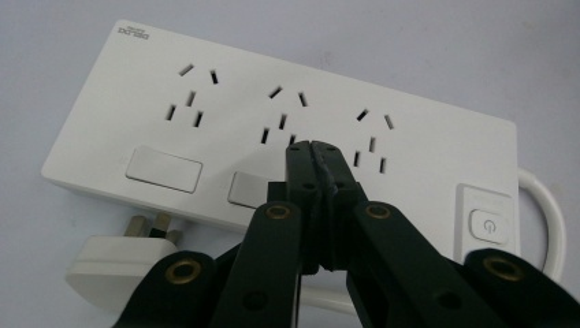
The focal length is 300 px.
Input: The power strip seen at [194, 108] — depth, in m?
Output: 0.138 m, roughly.
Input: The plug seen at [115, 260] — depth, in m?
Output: 0.105 m, roughly.
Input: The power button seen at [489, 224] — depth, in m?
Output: 0.135 m, roughly.
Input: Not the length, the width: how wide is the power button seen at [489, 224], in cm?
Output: Somewhere near 1.3 cm.
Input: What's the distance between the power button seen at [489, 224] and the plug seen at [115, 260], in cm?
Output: They're about 15.6 cm apart.
